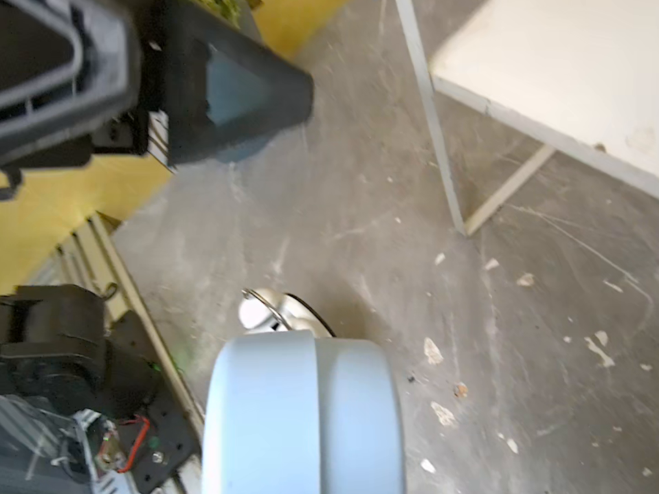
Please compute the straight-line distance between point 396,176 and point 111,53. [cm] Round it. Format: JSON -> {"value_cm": 39}
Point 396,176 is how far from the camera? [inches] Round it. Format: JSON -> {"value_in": 19}
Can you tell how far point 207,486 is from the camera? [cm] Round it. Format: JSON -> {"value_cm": 8}
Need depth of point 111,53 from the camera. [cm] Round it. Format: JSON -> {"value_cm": 11}
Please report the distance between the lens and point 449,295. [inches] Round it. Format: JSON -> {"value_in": 15}
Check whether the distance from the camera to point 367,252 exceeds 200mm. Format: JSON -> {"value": true}
